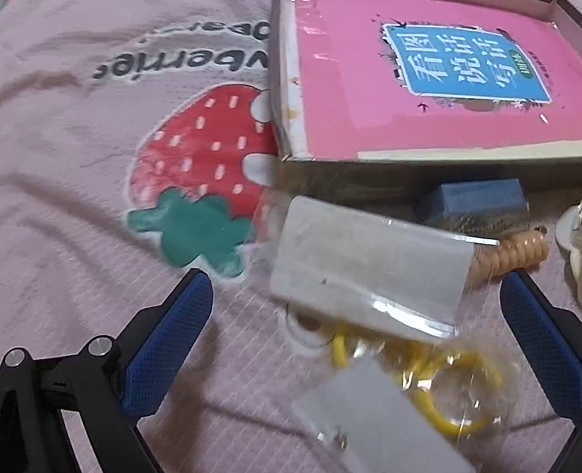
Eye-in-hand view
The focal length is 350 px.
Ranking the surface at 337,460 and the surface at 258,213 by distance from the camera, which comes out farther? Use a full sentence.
Of the pair the surface at 337,460 and the surface at 258,213, the one farther out is the surface at 258,213.
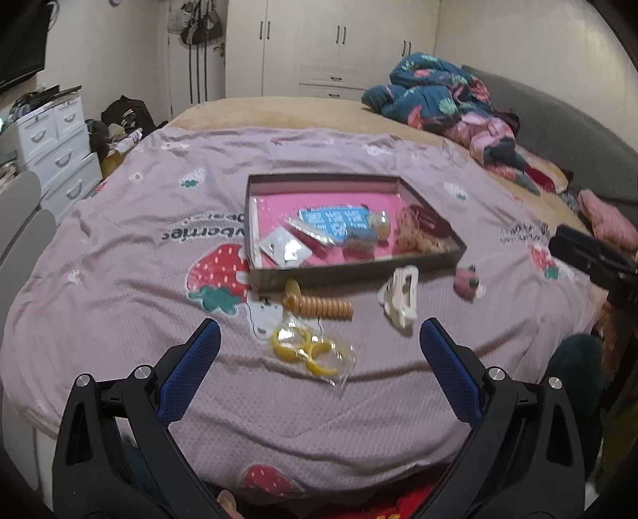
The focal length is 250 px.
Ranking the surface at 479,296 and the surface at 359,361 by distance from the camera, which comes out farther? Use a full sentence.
Of the pair the surface at 479,296 and the surface at 359,361, the one farther out is the surface at 479,296.
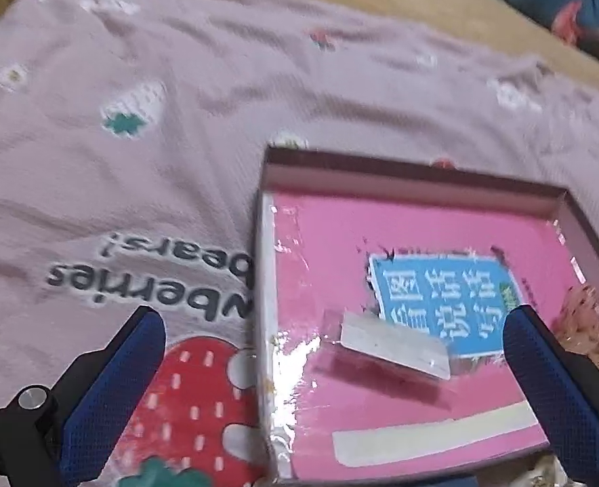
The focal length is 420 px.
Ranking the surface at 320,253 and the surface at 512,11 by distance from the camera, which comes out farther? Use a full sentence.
Of the pair the surface at 320,253 and the surface at 512,11, the one farther out is the surface at 512,11.
